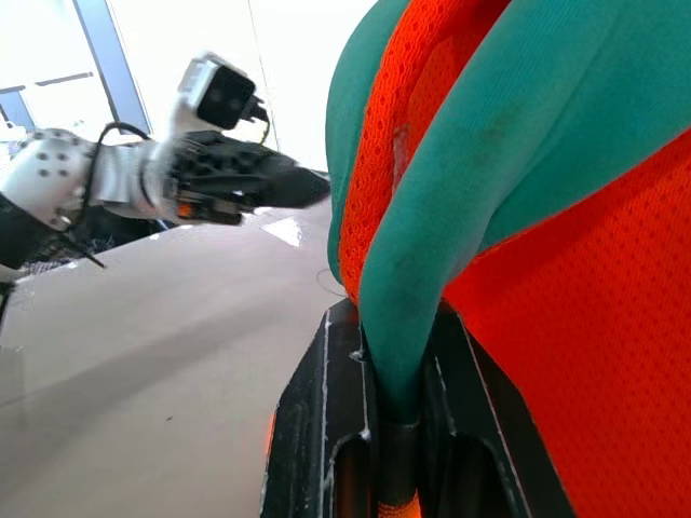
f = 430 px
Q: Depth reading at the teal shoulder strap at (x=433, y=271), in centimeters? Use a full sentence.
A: The distance between the lens and the teal shoulder strap at (x=433, y=271) is 6.3 cm.
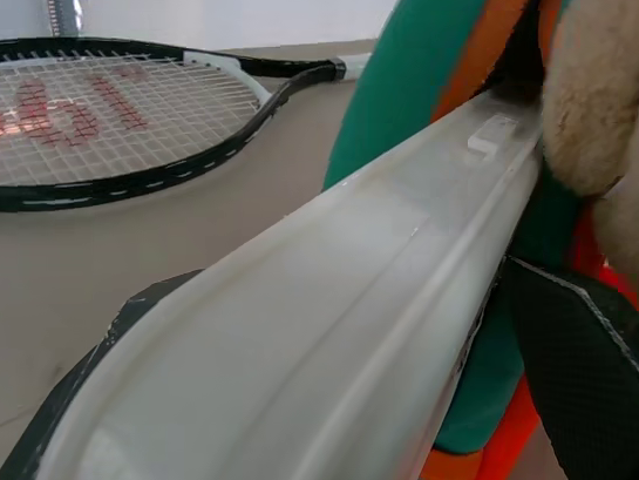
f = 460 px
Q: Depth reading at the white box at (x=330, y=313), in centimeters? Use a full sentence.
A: The distance between the lens and the white box at (x=330, y=313) is 6.5 cm.
